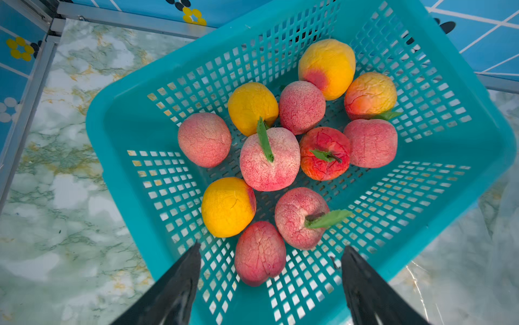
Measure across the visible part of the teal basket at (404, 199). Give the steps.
True size ≈ 36.5 cm
Edge pixels: (138, 248), (474, 75)
Size in the image = √((474 - 138)² + (248 - 75)²) = 378 px
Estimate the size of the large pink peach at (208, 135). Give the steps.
True size ≈ 6.0 cm
Edge pixels: (187, 157), (223, 120)
Size in the image = √((223 - 187)² + (157 - 120)²) = 52 px
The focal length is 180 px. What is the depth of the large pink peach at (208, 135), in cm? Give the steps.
Depth = focal length · true size / size in the image = 180 · 6.0 / 52 = 20.8 cm
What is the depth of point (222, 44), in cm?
18.7
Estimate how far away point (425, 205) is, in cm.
18.8
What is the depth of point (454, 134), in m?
0.220
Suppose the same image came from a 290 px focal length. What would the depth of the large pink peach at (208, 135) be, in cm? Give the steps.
Depth = focal length · true size / size in the image = 290 · 6.0 / 52 = 33.5 cm
